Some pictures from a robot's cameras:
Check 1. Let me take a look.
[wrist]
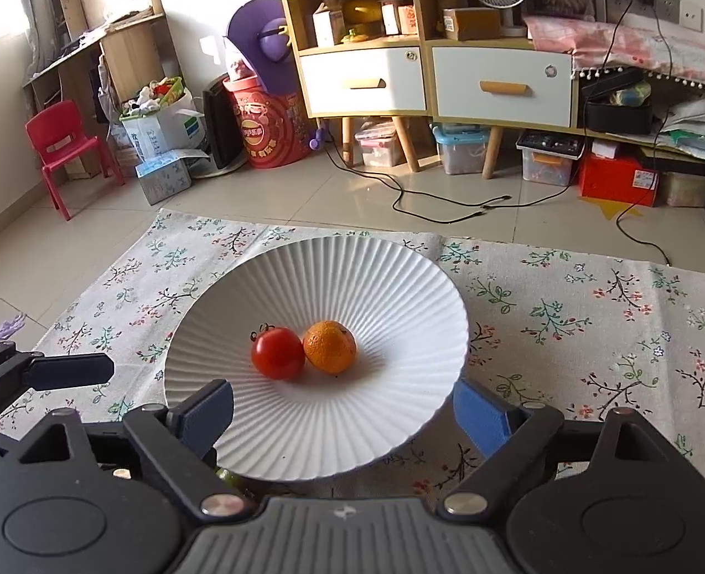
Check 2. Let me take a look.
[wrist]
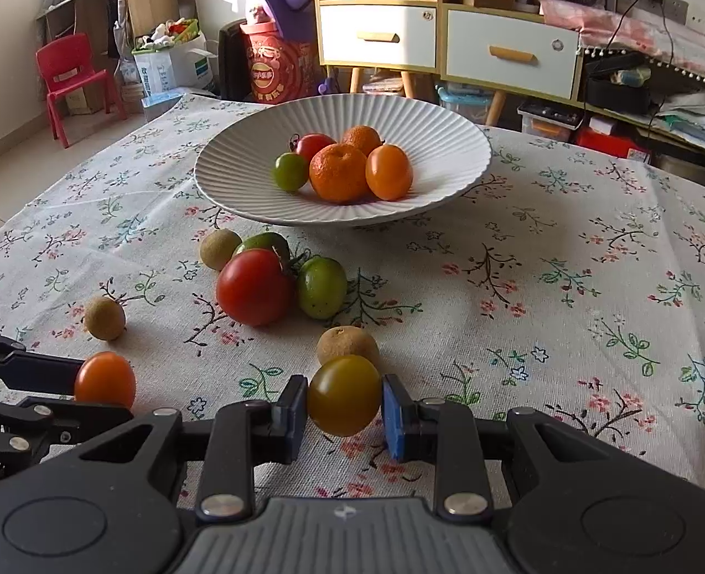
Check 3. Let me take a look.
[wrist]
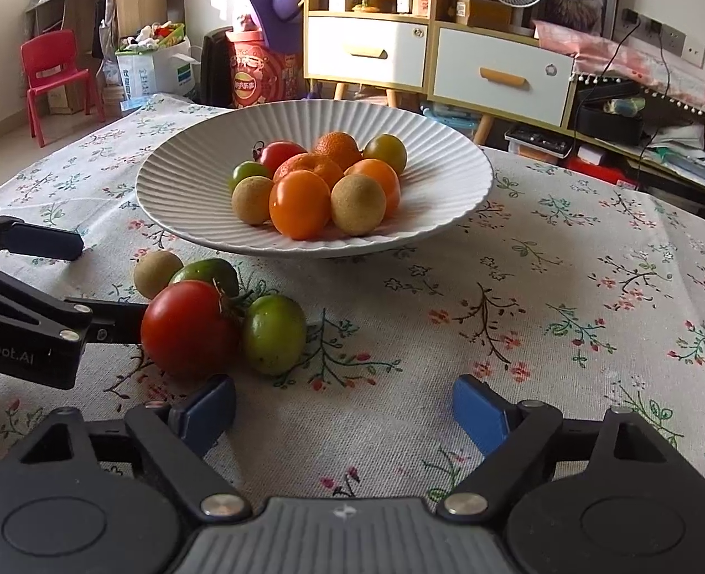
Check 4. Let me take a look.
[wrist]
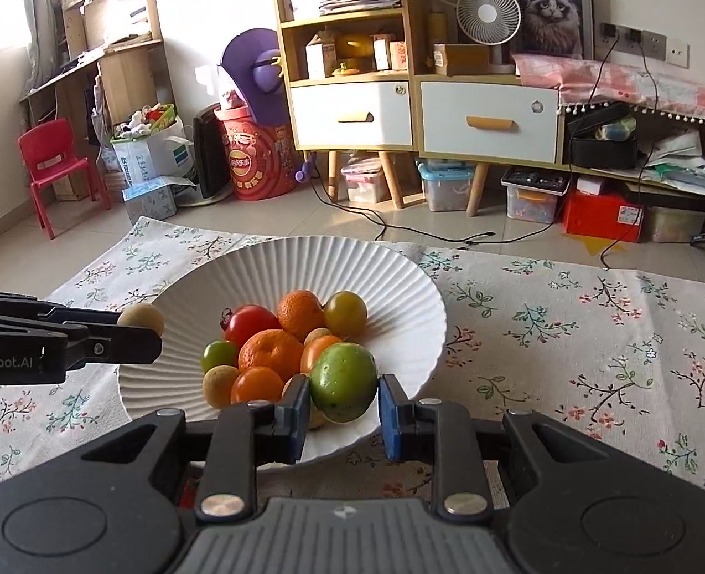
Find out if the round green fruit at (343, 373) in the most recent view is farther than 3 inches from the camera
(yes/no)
yes
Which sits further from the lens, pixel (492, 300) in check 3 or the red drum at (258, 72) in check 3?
the red drum at (258, 72) in check 3
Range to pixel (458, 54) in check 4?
roughly 35.8 inches
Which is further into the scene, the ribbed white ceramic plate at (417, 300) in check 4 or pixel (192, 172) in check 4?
pixel (192, 172) in check 4
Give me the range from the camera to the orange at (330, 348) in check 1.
roughly 10.7 inches
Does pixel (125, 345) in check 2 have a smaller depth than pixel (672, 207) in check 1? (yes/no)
yes
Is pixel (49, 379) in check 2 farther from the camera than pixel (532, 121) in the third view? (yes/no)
no
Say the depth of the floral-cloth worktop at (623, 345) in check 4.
roughly 9.8 inches
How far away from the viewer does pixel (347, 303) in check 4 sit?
roughly 10.2 inches
